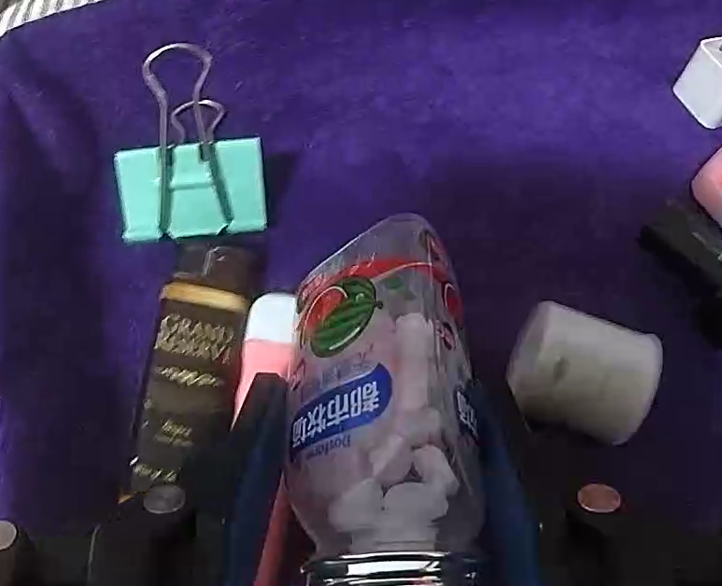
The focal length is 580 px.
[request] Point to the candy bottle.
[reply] (380, 391)
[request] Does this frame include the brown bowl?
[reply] No
